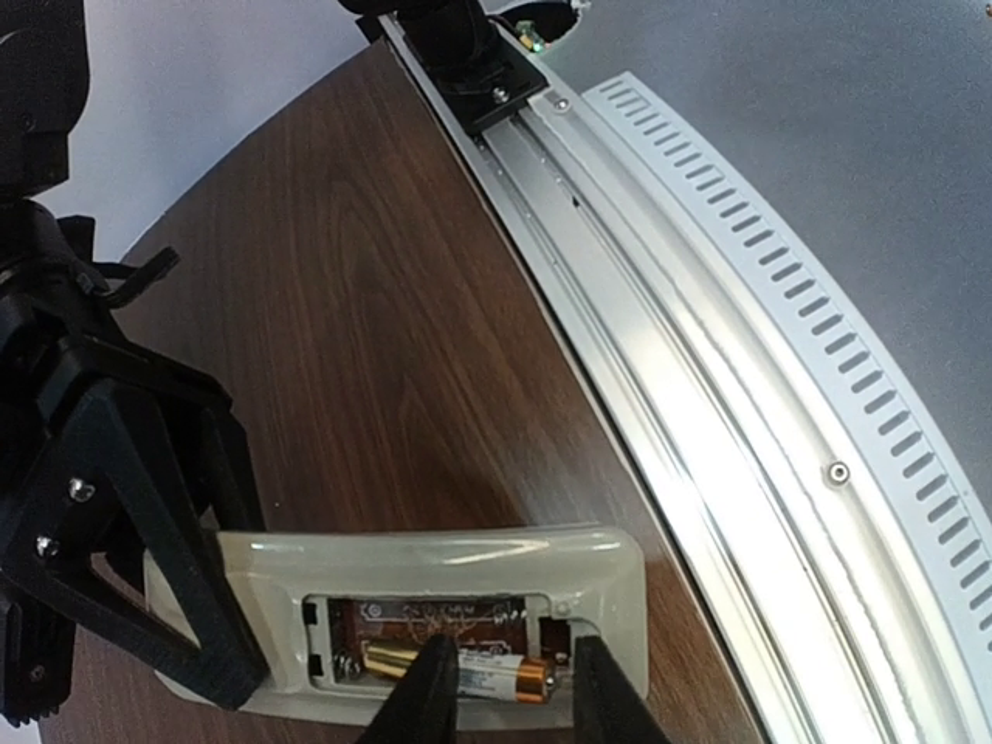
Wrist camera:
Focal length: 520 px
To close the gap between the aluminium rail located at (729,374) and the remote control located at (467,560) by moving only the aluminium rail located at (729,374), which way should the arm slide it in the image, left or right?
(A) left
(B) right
A
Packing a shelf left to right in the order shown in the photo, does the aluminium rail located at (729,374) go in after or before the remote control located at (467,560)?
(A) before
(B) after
B
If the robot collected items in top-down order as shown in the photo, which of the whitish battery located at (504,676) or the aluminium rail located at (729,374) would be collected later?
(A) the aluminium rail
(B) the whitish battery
B
